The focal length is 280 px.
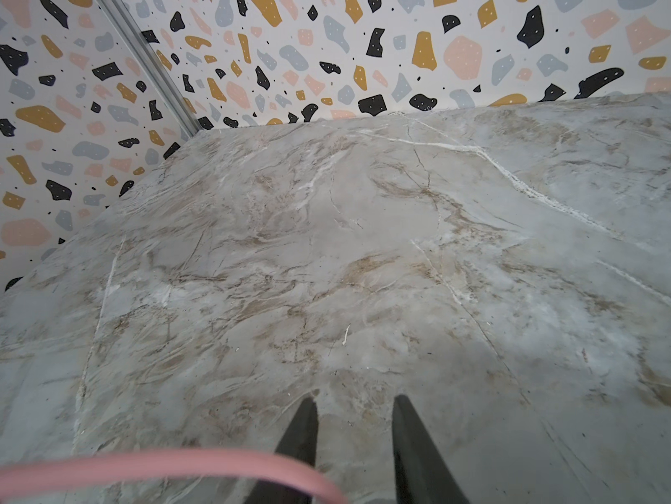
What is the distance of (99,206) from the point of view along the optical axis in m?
0.671

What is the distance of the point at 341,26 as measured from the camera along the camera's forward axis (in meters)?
0.478

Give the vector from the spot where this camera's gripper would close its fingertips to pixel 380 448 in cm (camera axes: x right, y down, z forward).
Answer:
(2.5, 7.6, 9.7)

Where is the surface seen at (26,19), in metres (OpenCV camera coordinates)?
(-0.558, -0.394, 0.551)

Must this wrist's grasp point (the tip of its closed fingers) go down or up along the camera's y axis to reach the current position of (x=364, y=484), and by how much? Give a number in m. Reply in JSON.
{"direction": "down", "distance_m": 0.091}

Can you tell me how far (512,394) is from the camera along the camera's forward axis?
0.185m

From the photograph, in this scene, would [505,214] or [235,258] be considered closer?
[505,214]

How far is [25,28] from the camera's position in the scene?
21.72 inches

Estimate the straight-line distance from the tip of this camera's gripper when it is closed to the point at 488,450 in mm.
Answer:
136

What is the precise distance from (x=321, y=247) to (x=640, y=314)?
0.283 metres

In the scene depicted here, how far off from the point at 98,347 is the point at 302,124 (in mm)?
474

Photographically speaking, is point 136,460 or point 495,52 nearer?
point 136,460

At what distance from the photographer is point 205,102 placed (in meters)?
0.737

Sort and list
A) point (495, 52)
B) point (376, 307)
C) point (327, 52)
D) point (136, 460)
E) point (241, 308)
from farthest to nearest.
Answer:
point (327, 52) → point (495, 52) → point (241, 308) → point (376, 307) → point (136, 460)

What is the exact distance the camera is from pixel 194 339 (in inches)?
12.17

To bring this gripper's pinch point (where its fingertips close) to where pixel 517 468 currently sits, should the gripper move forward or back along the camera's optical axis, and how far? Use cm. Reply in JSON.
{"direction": "forward", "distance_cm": 6.7}

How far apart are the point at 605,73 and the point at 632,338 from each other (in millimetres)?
379

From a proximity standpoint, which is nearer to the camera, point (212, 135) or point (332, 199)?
point (332, 199)

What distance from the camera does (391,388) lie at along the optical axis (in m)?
0.213

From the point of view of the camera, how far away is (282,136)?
1.918 ft

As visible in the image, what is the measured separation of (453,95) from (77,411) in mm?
630

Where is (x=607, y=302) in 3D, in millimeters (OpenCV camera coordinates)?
(206, 36, 199)

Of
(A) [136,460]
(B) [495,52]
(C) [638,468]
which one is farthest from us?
(B) [495,52]

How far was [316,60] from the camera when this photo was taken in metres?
0.536

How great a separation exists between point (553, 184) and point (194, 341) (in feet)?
1.350

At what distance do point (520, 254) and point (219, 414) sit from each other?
29.4 centimetres

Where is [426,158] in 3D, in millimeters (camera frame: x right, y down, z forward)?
(128, -123, 385)
